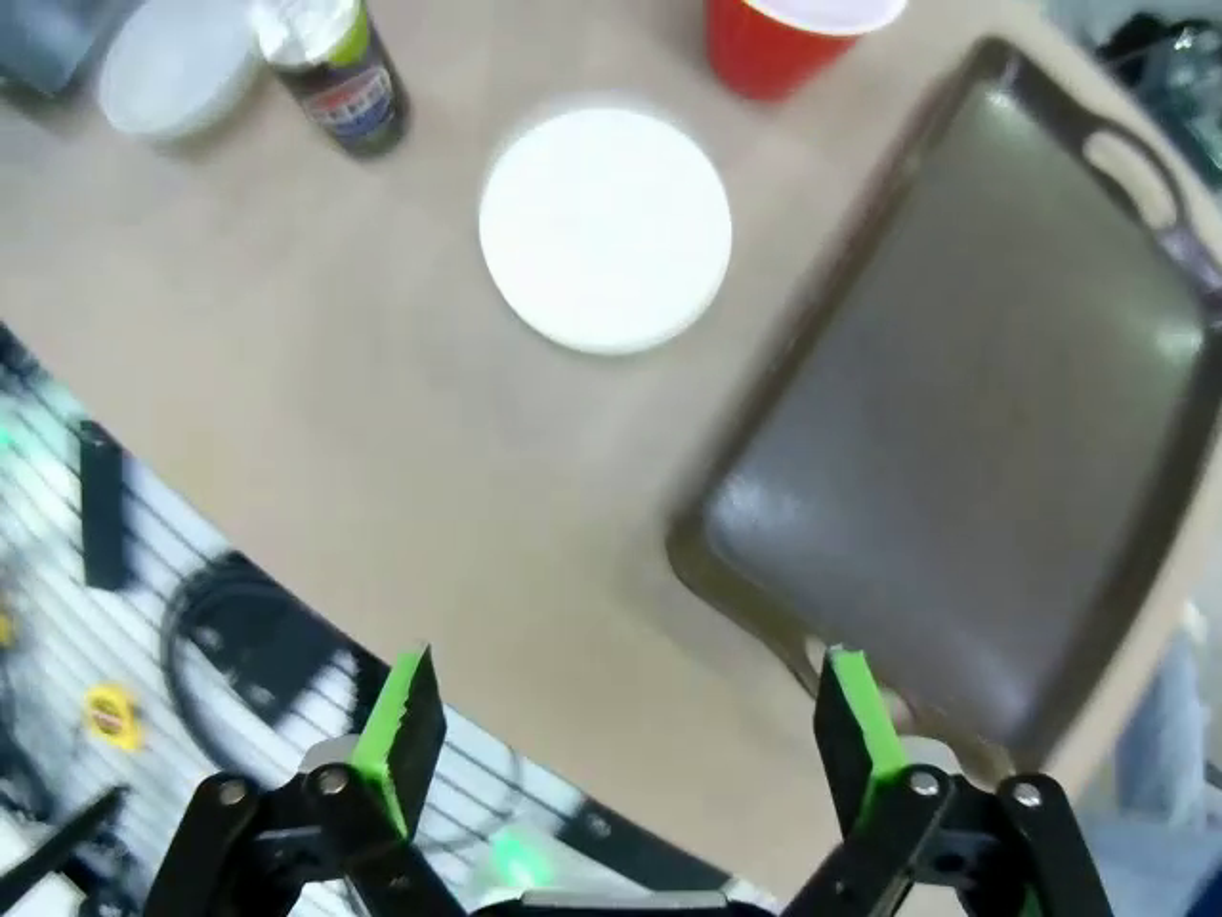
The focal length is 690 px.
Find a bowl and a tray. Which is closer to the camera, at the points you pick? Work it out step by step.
Bowl: pixel (606, 230), depth: about 30.4 cm
Tray: pixel (991, 423), depth: about 35.8 cm
Depths: 30.4 < 35.8
Closer to the camera: bowl
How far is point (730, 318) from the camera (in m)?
0.352
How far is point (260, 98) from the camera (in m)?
0.332
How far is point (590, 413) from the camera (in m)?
0.353
